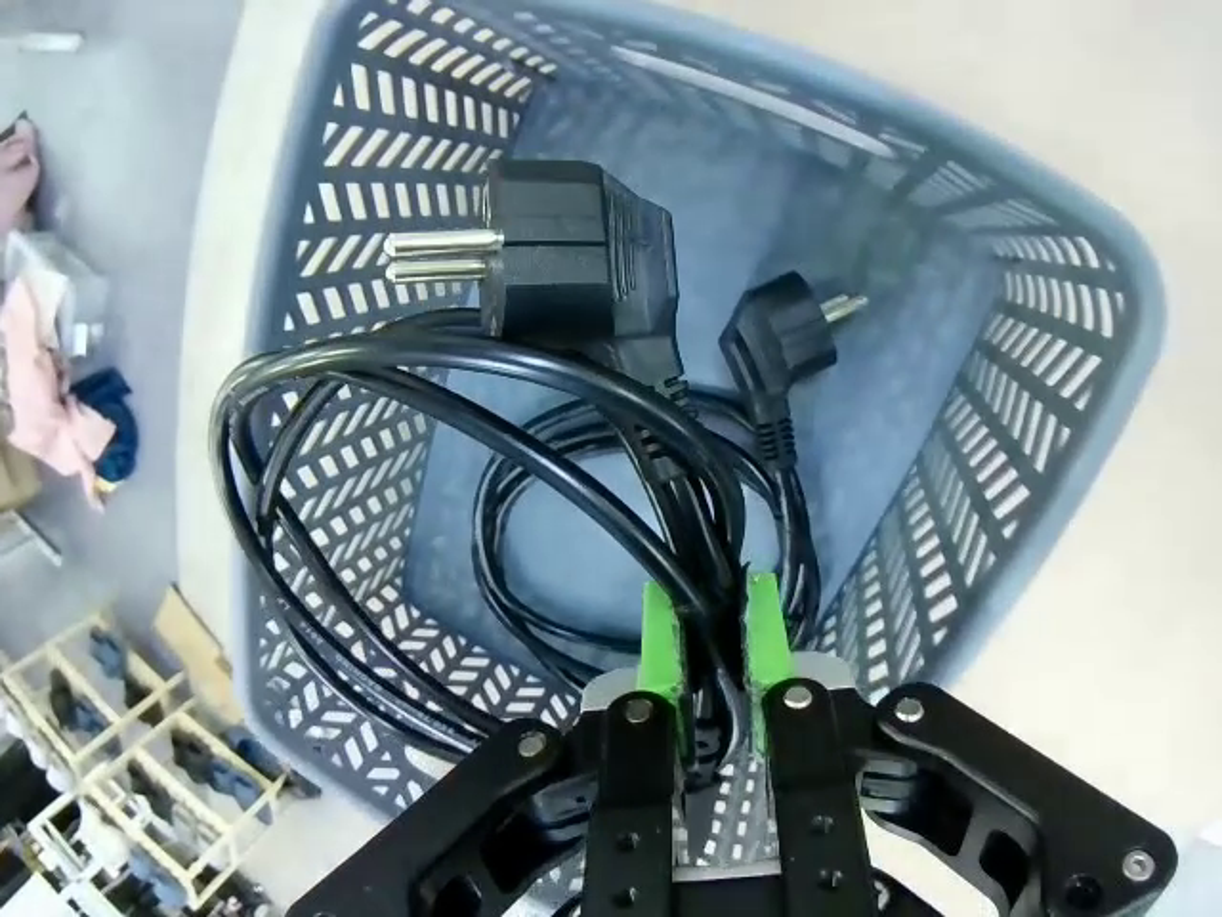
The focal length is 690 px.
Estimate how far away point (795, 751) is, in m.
0.092
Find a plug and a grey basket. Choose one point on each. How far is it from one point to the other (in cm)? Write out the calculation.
Plug: at (778, 342), depth ≈ 22.8 cm
Grey basket: at (961, 428), depth ≈ 21.8 cm
Difference in the image plane ≈ 7.0 cm
Depth difference = 22.8 − 21.8 = 1.0 cm
Total distance = √(difference in the image plane² + depth difference²) = √(7.0² + 1.0²) = 7.1 cm
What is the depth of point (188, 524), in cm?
200.2
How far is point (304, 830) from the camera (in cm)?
235.8
